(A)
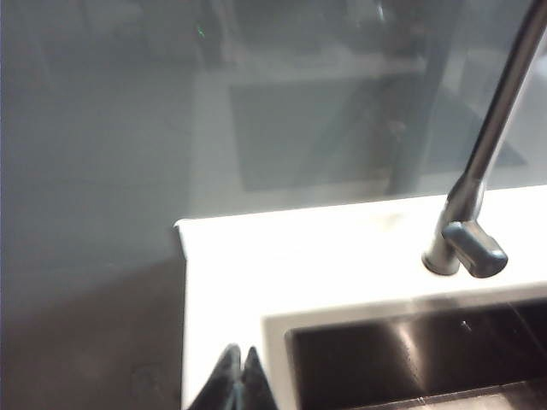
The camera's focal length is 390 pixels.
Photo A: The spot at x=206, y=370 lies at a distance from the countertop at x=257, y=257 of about 16 cm.
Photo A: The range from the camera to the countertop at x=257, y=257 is 52 cm.
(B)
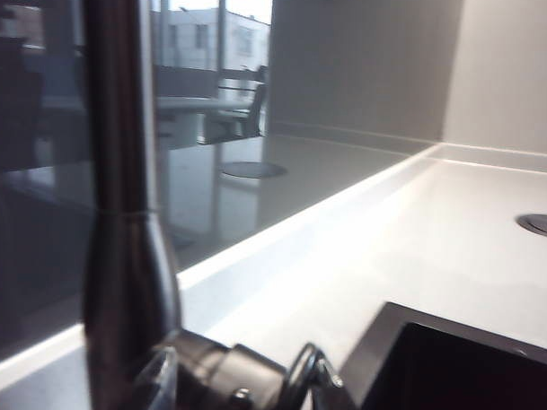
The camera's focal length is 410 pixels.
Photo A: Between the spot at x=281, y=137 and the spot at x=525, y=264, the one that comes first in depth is the spot at x=281, y=137.
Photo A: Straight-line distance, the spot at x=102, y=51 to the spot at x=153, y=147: 11 cm.
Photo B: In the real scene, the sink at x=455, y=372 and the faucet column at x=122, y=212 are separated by 30 cm, point to point.
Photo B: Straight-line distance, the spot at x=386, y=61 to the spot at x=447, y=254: 37 cm.
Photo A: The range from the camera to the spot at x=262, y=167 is 46 cm.
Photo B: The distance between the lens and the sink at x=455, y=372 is 33 cm.
